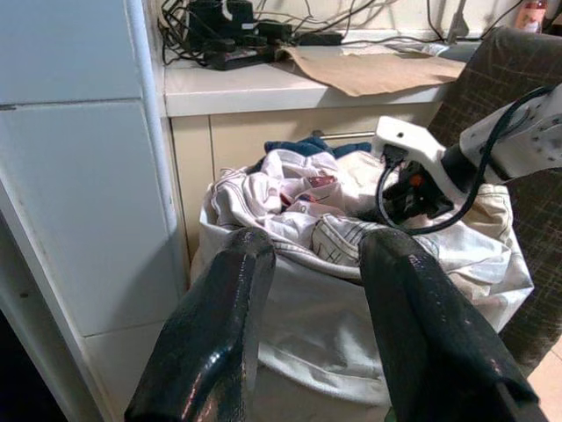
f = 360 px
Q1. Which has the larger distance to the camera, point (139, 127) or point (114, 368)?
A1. point (114, 368)

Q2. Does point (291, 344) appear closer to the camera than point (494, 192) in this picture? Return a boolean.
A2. true

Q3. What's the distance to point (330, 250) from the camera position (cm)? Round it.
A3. 31 centimeters

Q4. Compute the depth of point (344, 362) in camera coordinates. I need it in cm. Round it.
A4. 32 centimeters

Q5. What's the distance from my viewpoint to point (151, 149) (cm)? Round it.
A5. 33 centimeters

